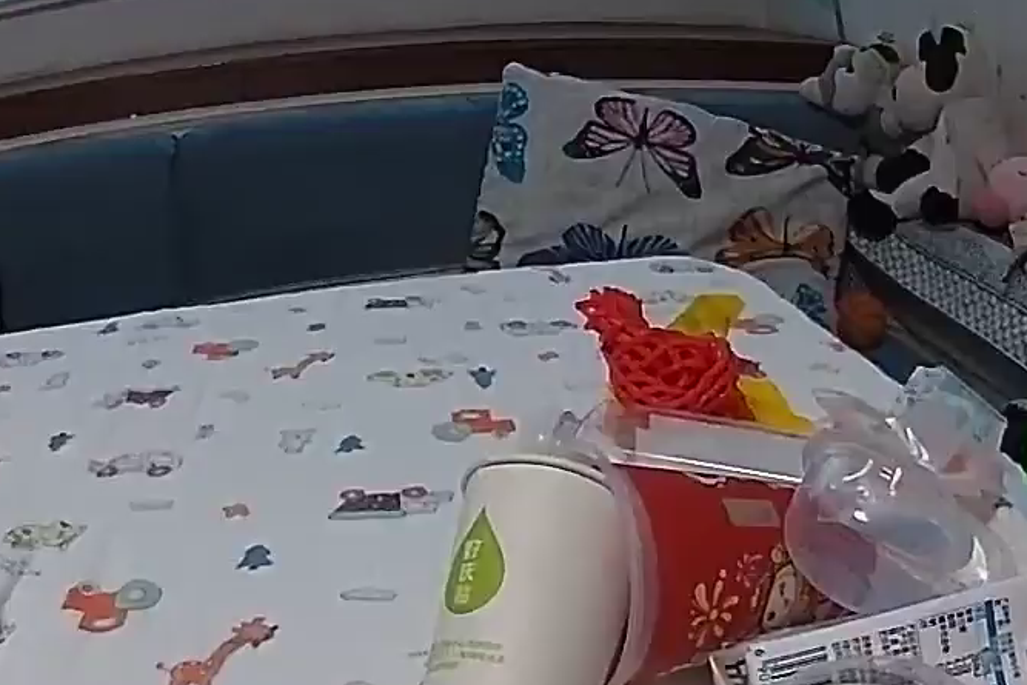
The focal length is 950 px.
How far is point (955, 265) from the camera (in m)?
1.227
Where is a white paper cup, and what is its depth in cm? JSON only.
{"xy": [536, 574], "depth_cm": 28.7}
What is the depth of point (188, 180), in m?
1.384
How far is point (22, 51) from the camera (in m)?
1.857
